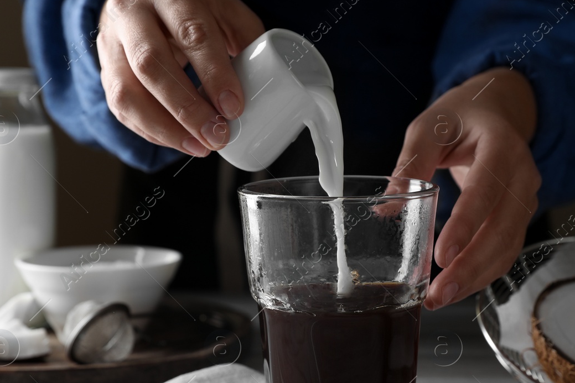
> Judging from the image, how far is the spot at (408, 42) from the glass of coffee at (340, 312) (cm)? Return JSON.
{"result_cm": 42.5}
> Distance of the glass milk bottle at (2, 188) from camera < 65 cm? Return JSON.
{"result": false}
> the depth at the spot at (206, 180) (cm)? Return JSON.
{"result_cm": 111.8}
> How far into the scene is the white ceramic bowl at (98, 277), counting from the camera (cm)? Return JSON.
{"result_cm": 82.1}
